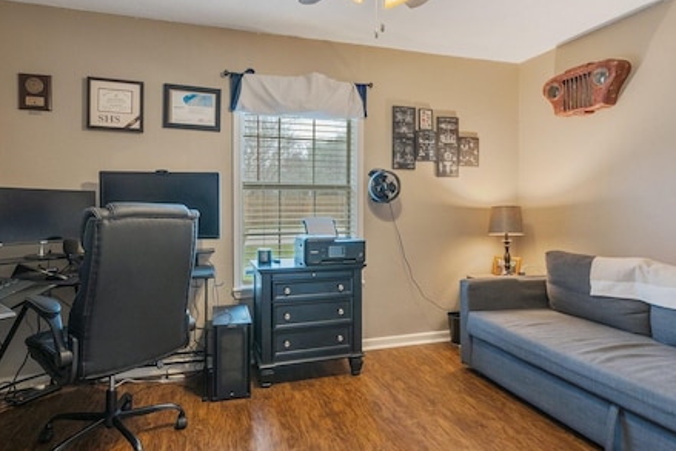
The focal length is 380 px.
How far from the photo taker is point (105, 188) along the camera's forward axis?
241 cm

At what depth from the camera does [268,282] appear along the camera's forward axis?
2.66 meters

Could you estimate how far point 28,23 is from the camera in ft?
7.74

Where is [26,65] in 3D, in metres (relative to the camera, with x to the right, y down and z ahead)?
(-2.10, -1.08, 2.38)

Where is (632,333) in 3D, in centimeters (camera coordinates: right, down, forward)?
(175, 63, 247)

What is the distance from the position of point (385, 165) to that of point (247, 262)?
4.71 feet

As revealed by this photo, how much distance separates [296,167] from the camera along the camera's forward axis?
10.4 ft

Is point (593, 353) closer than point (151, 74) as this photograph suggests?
Yes

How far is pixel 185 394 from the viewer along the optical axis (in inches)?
101

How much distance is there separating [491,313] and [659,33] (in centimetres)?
220

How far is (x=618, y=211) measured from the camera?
293 centimetres

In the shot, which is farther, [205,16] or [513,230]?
[513,230]

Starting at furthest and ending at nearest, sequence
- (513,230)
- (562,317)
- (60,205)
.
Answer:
(513,230) > (562,317) > (60,205)

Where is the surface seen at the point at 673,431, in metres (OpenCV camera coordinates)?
(1.39, 0.85, 1.78)

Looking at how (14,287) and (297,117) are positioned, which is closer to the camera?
(14,287)

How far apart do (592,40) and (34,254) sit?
14.3ft

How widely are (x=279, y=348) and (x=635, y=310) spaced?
2.23 m

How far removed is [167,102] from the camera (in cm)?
269

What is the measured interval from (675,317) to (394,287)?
1.80 meters

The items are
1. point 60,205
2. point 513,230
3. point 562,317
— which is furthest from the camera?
point 513,230

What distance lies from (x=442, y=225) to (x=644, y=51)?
1903 mm

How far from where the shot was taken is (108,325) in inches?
66.0

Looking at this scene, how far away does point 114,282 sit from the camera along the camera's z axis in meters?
1.63
